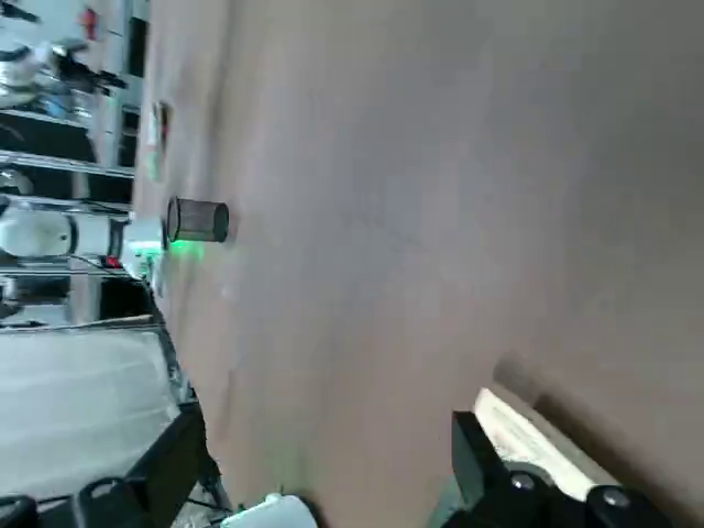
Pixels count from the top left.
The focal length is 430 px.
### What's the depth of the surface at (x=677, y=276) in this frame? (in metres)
0.239 metres

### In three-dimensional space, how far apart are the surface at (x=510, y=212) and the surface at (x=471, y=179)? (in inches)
2.0 inches

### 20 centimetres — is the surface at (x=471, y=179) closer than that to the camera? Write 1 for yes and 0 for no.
0

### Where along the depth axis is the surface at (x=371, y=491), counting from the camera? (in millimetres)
452 millimetres

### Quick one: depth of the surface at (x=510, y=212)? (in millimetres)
328 millimetres

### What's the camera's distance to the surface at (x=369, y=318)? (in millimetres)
467 millimetres

